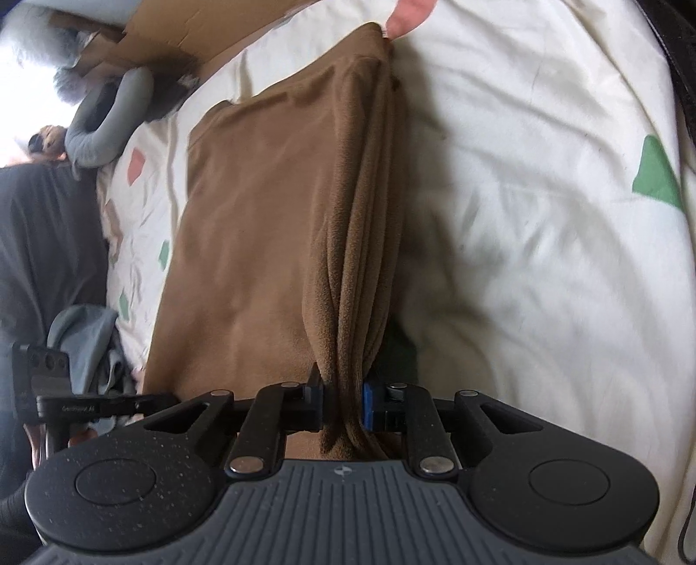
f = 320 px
From the lens, the spot at pixel (172, 88) is about 50.9 cm away.
Straight-line distance, the spot at pixel (172, 88) to the spot at pixel (305, 388): 73.0 cm.
Along the camera's viewing axis, the spot at pixel (437, 463) is 5.5 cm out.
